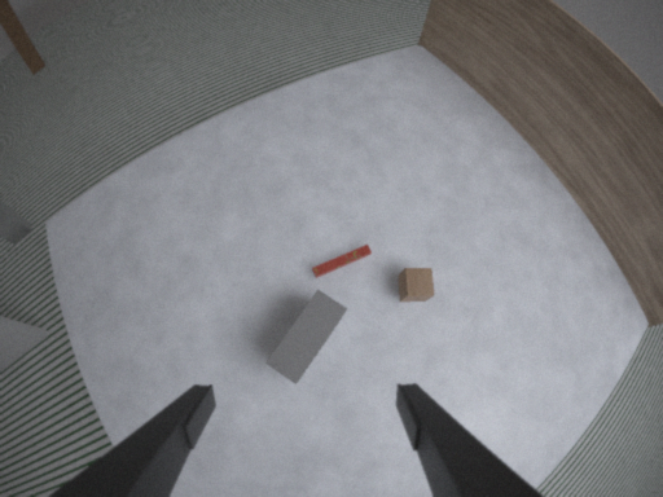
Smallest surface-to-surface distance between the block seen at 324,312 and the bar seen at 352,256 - 0.038 metres
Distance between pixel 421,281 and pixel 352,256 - 0.126 metres
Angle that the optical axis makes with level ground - 69 degrees
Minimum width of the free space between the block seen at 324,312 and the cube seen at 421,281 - 0.102 metres
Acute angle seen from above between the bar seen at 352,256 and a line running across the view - 25 degrees
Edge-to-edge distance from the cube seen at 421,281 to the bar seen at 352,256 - 0.061 metres
